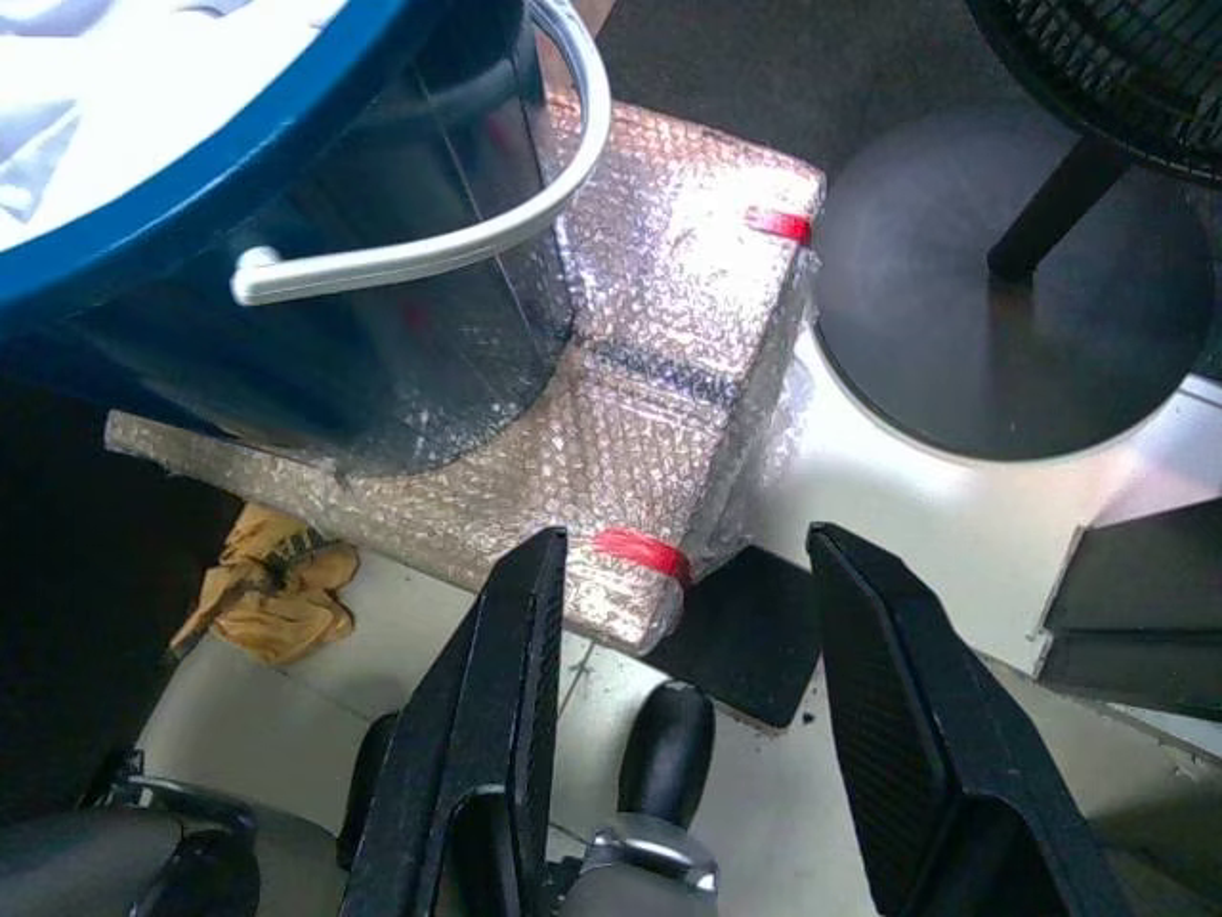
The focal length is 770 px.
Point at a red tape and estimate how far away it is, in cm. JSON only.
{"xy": [634, 553], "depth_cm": 47.0}
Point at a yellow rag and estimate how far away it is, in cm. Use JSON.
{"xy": [268, 583], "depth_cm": 77.2}
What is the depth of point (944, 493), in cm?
66.4
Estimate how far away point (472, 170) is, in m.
0.28
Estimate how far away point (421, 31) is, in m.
0.20
